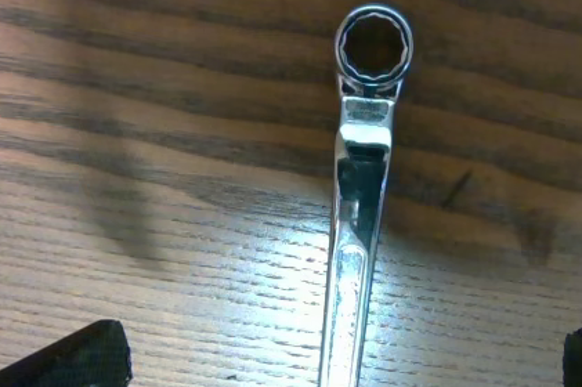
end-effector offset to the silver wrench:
Right: 0 inches; up: 2 inches; forward: 1 inch
